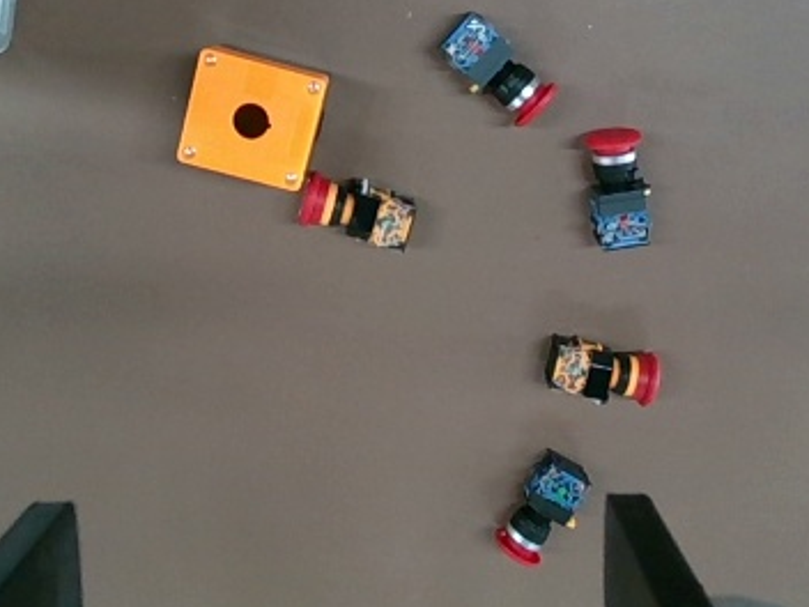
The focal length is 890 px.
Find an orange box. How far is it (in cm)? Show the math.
Position in the image: (253, 111)
Edge pixels: (189, 101), (315, 134)
Size in pixels = sqrt((315 - 189)^2 + (134 - 101)^2) = 130 px
Actual size: about 7.9 cm
Depth = focal length * actual size / size in pixels = 890 * 7.9 / 130 = 54.1 cm
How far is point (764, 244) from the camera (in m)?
0.629
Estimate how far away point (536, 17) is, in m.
0.594
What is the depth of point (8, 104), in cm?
59.9
